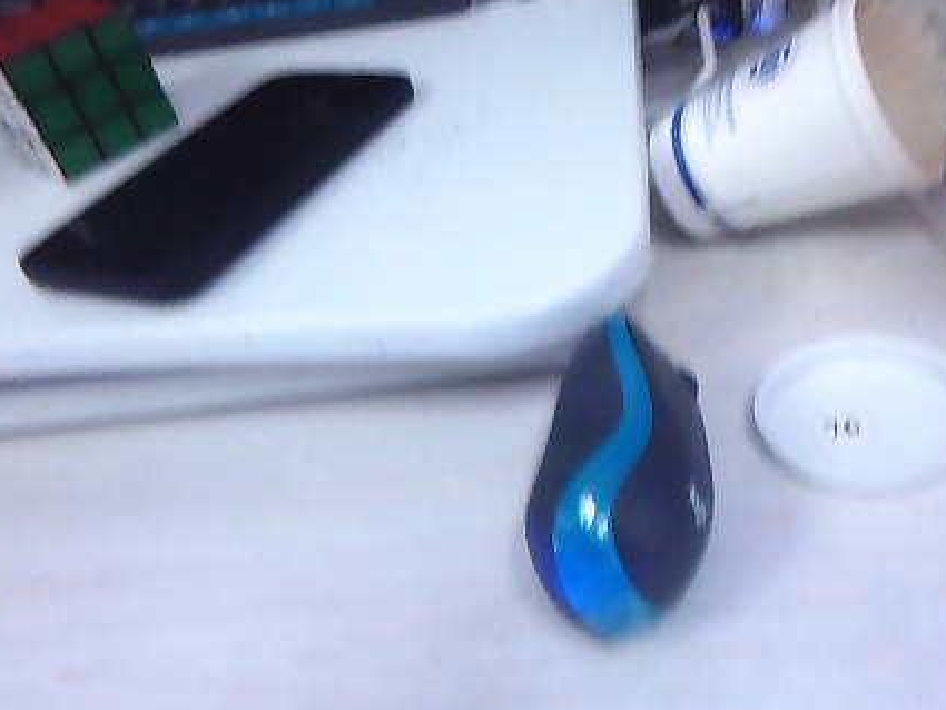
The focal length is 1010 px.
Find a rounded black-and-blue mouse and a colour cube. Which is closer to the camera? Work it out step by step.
Rounded black-and-blue mouse: pixel (619, 477), depth ≈ 25.0 cm
Colour cube: pixel (61, 85), depth ≈ 42.1 cm
Compare the depths: 25.0 < 42.1
Closer to the camera: rounded black-and-blue mouse
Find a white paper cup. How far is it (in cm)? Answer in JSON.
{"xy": [804, 116], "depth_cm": 34.5}
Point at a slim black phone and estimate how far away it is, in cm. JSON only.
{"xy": [219, 183], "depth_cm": 38.4}
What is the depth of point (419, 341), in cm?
31.5
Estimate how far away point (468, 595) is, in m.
0.295
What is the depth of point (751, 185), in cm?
36.5
